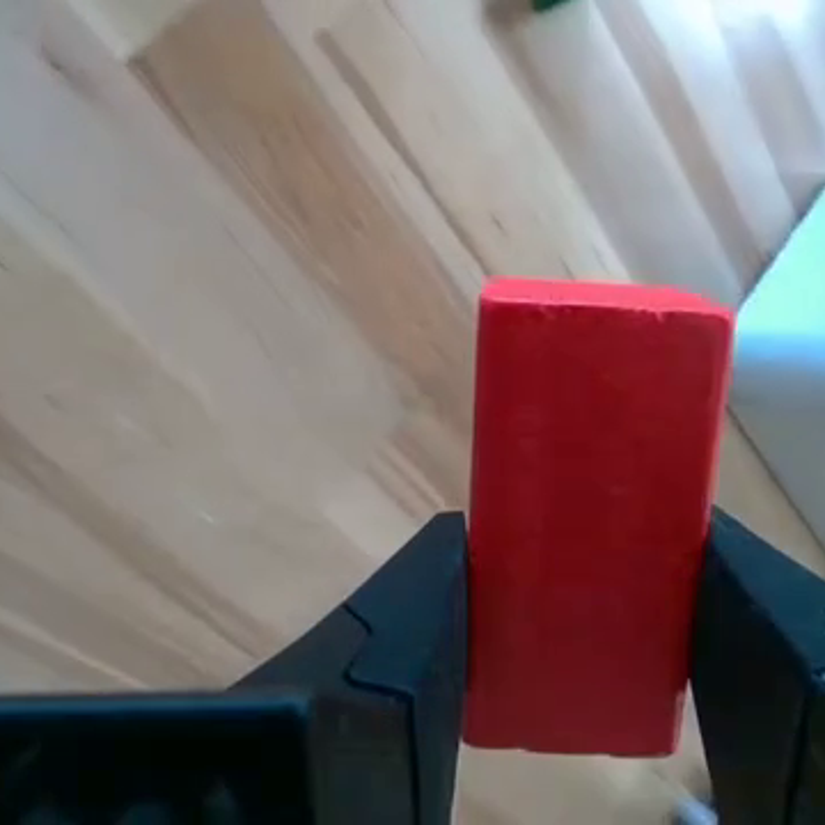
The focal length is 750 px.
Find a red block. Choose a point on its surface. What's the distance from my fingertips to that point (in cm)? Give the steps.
Where the fingertips would meet: pixel (567, 542), depth ~ 10.9 cm
Red block: pixel (596, 509), depth ~ 8.9 cm
Forward = object depth - fingertip depth = 8.9 - 10.9 = -2.0 cm
Right of the fingertips ~ 0.2 cm
Down from the fingertips ~ -0.7 cm
Distance = sqrt(forward**2 + right**2 + down**2) = sqrt((-2.0)**2 + 0.2**2 + (-0.7)**2) = 2.1 cm
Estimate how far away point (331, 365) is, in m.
0.217
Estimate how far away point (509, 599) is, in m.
0.091
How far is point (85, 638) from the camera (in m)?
0.192
